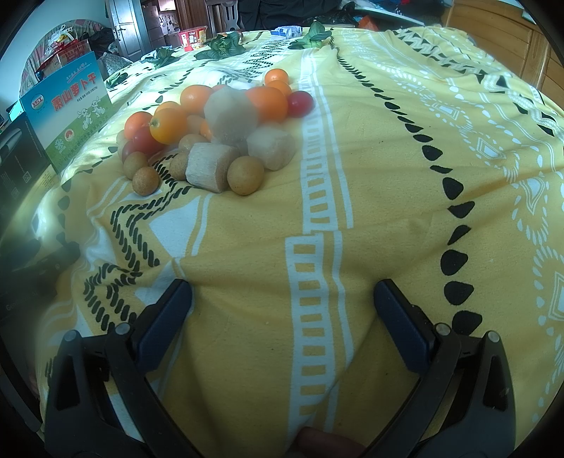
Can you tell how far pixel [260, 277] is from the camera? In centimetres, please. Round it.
9 cm
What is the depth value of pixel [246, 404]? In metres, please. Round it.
0.06 m
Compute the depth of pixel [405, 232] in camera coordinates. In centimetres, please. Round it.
10 cm
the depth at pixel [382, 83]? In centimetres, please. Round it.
24 cm
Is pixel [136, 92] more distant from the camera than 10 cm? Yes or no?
yes
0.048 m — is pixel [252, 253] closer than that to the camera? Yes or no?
no
